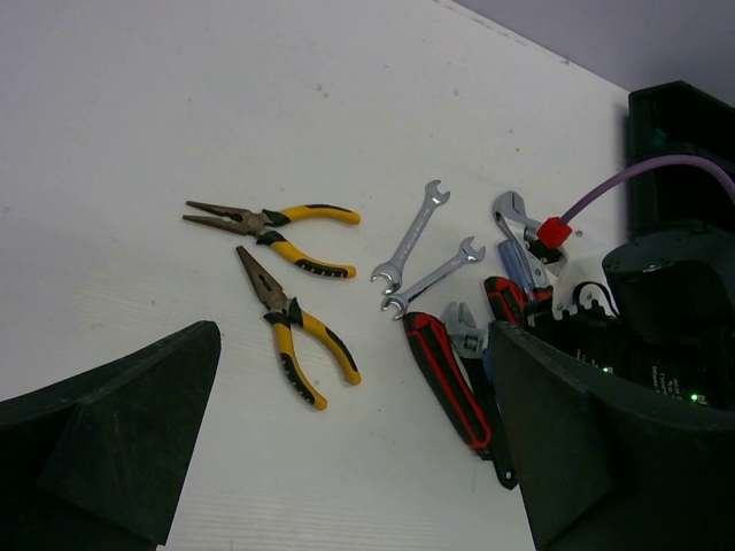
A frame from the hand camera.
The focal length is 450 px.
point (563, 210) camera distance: 0.580m
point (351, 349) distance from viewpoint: 0.420m
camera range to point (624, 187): 0.638m
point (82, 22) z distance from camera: 0.411m
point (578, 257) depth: 0.355m
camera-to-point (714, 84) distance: 0.689m
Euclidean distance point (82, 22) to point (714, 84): 0.852m
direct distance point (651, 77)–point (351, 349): 0.656m
